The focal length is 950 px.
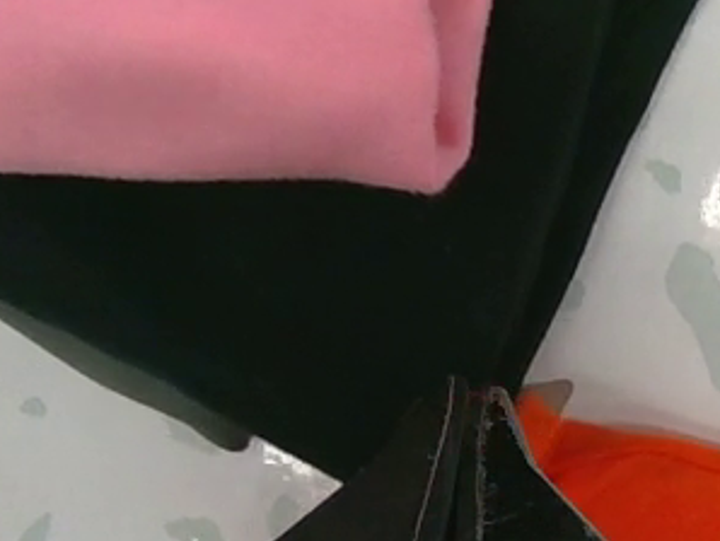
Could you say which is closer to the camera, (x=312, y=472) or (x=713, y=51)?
(x=713, y=51)

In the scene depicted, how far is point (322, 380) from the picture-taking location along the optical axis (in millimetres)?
160

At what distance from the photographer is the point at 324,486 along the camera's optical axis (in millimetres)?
204

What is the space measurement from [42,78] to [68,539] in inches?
4.88

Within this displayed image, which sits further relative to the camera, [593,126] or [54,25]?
[593,126]

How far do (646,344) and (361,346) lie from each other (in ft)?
0.201

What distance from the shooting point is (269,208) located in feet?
0.522

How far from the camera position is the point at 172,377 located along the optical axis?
0.168 meters

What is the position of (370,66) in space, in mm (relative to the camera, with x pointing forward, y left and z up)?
(121, -2, 26)

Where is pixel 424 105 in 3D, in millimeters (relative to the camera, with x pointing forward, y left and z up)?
(122, -8, 21)

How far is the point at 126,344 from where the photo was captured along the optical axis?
0.170m

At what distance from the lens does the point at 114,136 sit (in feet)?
0.453

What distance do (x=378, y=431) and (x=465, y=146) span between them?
0.175 feet

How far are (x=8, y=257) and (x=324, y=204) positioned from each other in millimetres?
56

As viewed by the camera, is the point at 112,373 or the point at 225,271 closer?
the point at 225,271

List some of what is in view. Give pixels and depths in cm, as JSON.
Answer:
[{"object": "black shirt", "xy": [334, 278], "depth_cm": 15.8}]

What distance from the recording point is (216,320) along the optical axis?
0.161 m

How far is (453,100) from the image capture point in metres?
0.133
